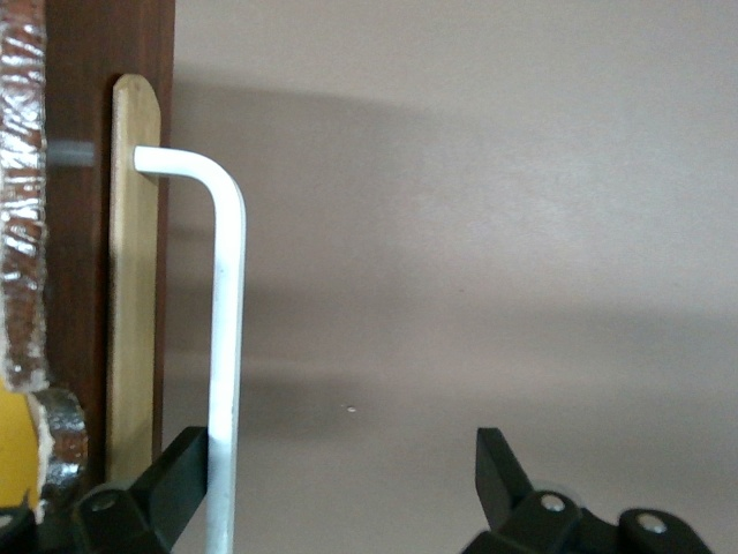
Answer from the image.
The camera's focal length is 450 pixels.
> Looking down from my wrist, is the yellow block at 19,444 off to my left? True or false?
True.
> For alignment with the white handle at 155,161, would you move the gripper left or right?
Left.
